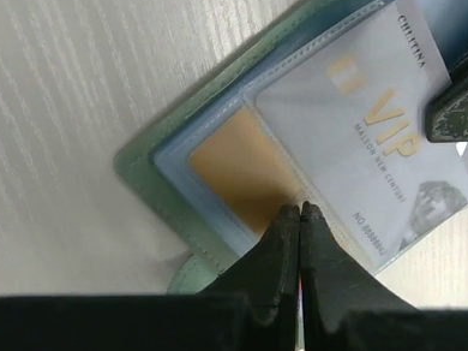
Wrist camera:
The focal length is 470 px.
the silvery VIP card at (x=343, y=112) offset from the fingertips along pointing direction (centimeters) = 2
L/R of the silvery VIP card at (x=343, y=112) w.r.t. gripper = right
